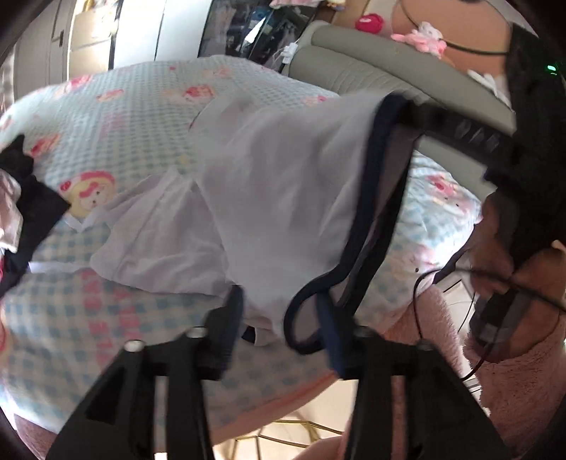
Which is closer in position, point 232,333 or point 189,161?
point 232,333

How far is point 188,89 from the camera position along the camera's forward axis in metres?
0.664

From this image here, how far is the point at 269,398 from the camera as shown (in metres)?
0.192

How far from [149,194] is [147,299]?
18.5cm

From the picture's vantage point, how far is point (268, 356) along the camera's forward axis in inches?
8.76

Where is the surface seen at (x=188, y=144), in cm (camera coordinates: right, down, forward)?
(-20.6, -20.8, 43.7)

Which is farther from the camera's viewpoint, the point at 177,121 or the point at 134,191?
the point at 177,121

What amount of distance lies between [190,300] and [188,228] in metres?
0.110

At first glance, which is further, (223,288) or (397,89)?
(397,89)

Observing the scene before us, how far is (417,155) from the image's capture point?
602 mm

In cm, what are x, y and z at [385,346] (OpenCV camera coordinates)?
(4.0, 4.1, 6.7)

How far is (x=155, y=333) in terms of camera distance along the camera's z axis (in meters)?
0.197

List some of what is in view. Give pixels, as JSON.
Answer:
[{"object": "white shirt", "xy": [283, 184]}]

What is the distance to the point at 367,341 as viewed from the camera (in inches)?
2.76

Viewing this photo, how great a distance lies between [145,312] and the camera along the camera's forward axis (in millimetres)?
207

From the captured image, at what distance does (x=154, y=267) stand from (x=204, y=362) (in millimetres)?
221

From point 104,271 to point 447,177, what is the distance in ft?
2.946

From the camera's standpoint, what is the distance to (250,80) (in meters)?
0.826
